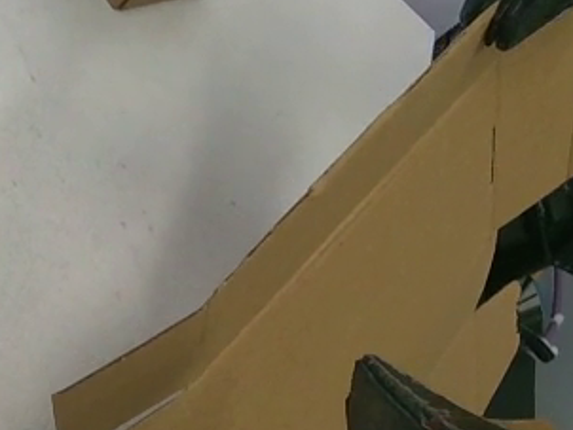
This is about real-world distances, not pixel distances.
Determine the distance from the spot at 369,319 to the spot at 401,243. Approximately 2.9 cm.
the depth at the spot at 38,42? Approximately 42.0 cm.
Say the depth of the spot at 18,309. Approximately 33.6 cm.
Between the spot at 369,319 and the spot at 122,186, which is at greater depth? The spot at 122,186.
What depth does the camera see the spot at 46,313 at? Approximately 34.6 cm.
